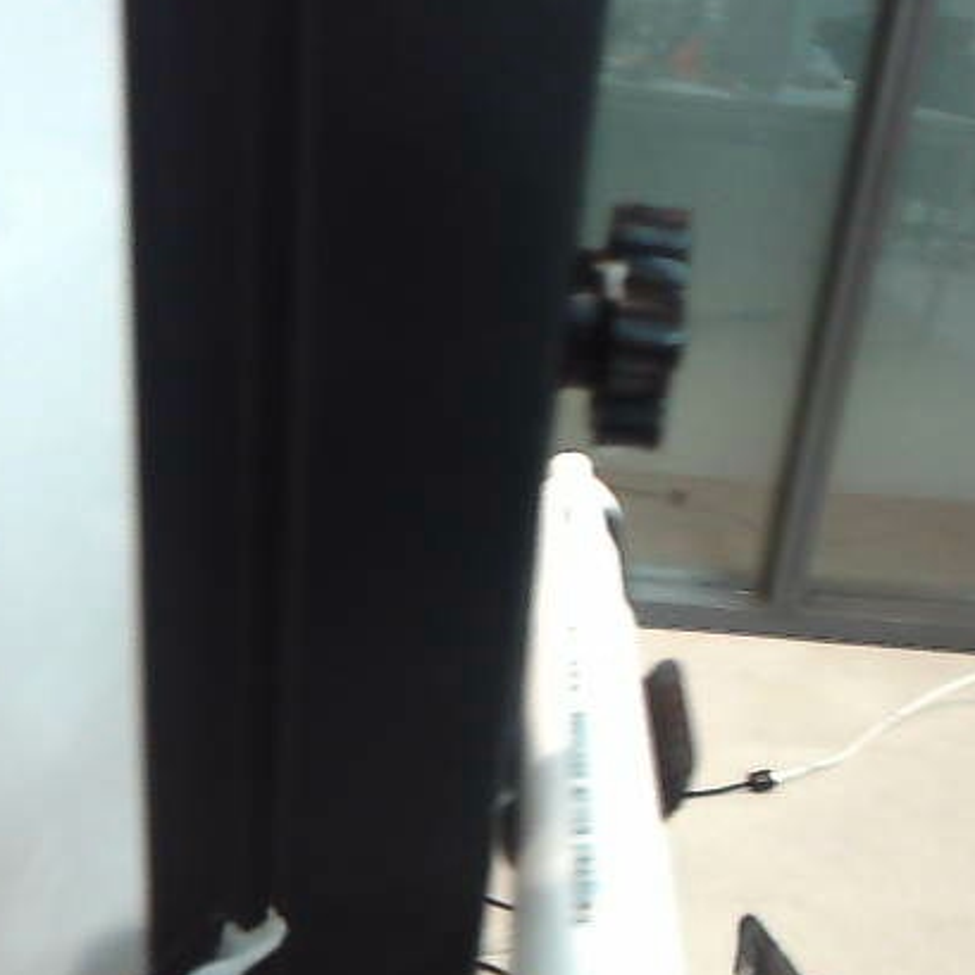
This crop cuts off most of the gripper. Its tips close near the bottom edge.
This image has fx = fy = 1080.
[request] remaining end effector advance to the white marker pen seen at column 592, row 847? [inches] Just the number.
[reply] 0.2
